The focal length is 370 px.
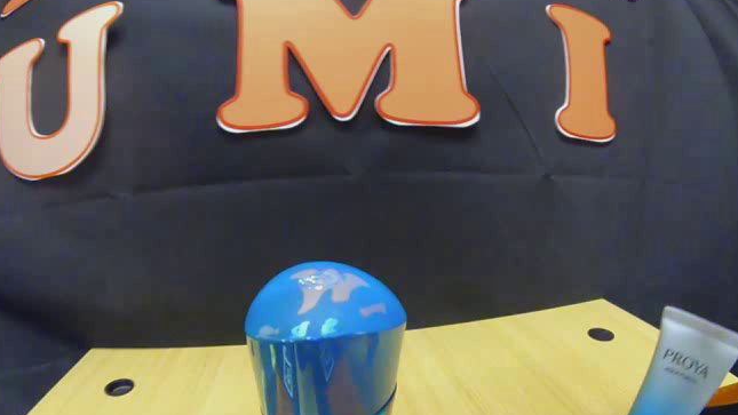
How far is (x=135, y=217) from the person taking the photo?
48.4 centimetres

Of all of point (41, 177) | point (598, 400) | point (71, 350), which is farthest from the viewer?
point (71, 350)

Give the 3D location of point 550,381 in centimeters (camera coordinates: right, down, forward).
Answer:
(27.7, 27.1, 43.3)

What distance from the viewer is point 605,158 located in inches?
23.80

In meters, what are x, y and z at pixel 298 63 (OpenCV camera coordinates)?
(-0.093, -0.236, 0.478)

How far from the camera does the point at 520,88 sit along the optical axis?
543 mm

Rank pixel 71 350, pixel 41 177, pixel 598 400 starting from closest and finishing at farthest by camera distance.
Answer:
pixel 598 400 → pixel 41 177 → pixel 71 350

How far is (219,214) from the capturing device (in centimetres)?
50.9

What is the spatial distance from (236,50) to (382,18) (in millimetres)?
213

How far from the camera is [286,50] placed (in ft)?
1.532

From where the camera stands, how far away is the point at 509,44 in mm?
526

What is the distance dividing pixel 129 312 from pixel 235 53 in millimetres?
520

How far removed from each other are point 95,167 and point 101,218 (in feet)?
0.314

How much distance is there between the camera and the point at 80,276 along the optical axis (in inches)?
19.06

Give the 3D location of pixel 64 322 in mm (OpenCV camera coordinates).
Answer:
(-592, 223, 497)

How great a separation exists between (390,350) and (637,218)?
0.813 meters

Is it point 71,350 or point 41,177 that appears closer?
point 41,177

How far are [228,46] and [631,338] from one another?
863 mm

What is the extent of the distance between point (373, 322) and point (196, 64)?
51.7 cm

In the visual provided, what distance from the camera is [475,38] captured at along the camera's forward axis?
1.696 ft

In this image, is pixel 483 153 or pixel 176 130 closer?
pixel 176 130

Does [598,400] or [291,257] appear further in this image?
[291,257]

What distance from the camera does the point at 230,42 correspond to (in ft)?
1.479
